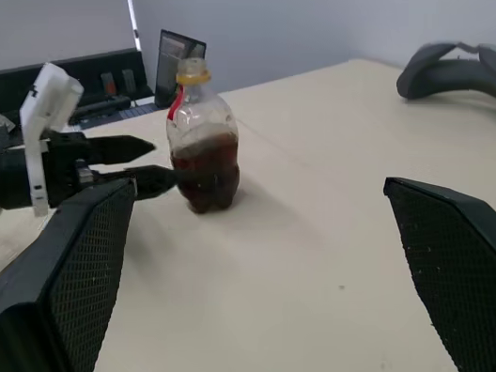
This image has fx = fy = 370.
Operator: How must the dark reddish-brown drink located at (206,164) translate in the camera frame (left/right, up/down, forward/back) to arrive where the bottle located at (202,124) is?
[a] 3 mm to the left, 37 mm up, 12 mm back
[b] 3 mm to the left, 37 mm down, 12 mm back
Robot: [a] 3 mm to the left, 37 mm up, 12 mm back
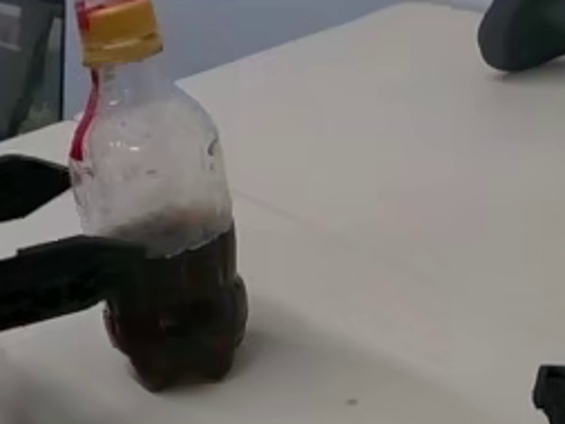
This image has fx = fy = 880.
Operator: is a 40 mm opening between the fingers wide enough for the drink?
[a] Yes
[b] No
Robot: [b] No
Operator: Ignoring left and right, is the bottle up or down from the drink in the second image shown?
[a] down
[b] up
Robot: [b] up
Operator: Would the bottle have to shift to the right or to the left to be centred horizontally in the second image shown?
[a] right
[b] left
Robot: [a] right
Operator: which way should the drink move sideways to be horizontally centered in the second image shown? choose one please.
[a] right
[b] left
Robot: [a] right
